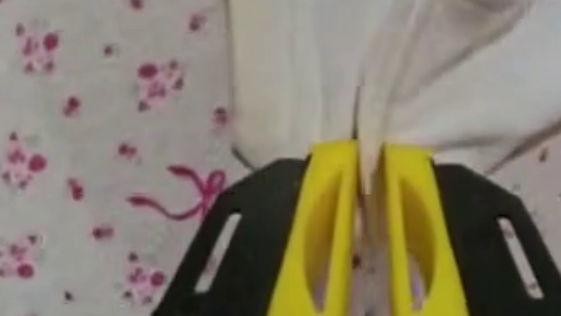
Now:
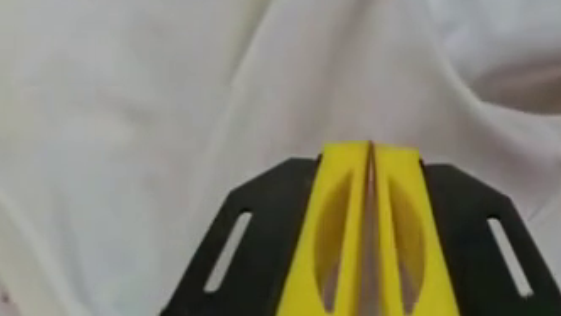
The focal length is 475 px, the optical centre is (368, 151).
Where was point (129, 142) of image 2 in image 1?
out of view
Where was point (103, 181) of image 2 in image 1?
out of view
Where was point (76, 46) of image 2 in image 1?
out of view
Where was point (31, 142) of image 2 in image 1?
out of view
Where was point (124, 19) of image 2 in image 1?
out of view
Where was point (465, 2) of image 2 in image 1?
out of view
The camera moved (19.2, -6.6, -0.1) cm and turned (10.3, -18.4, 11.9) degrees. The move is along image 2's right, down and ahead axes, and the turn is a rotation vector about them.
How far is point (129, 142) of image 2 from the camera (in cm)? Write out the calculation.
Match in image 1: out of view, so can't triangulate
Depth ~ 20.4 cm
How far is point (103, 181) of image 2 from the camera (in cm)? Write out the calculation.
Match in image 1: out of view, so can't triangulate
Depth ~ 19.9 cm
